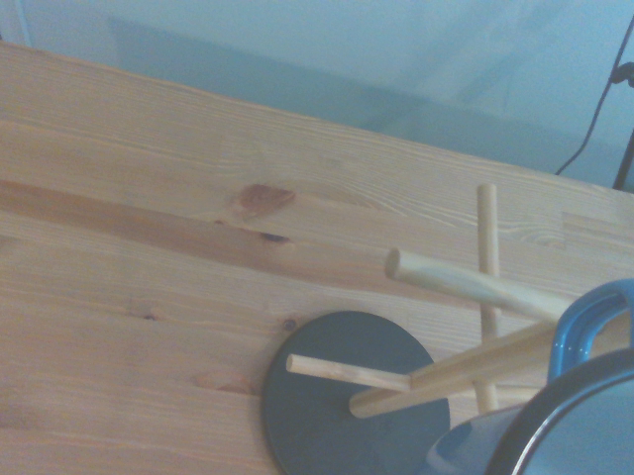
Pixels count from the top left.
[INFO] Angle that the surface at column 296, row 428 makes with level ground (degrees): 2
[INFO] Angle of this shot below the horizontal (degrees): 65
